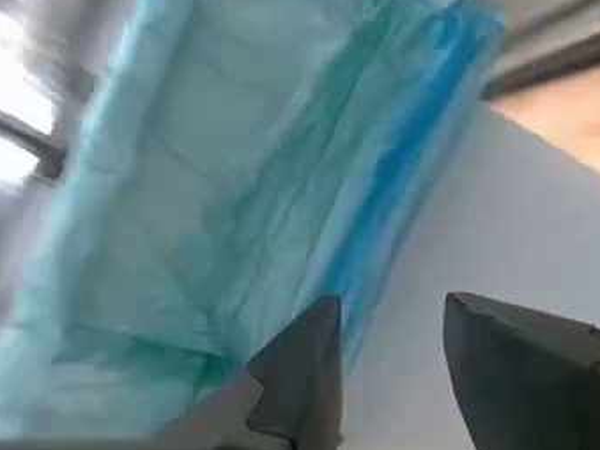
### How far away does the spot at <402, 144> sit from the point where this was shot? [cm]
Roughly 13.6 cm from the viewpoint.

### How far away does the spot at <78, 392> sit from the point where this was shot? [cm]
Roughly 14.2 cm from the viewpoint.

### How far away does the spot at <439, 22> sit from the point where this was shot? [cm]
Roughly 13.5 cm from the viewpoint.

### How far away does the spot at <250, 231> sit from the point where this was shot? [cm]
Roughly 14.4 cm from the viewpoint.

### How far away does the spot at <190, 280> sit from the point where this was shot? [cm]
Roughly 14.4 cm from the viewpoint.

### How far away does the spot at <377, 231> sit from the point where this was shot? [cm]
Roughly 13.7 cm from the viewpoint.

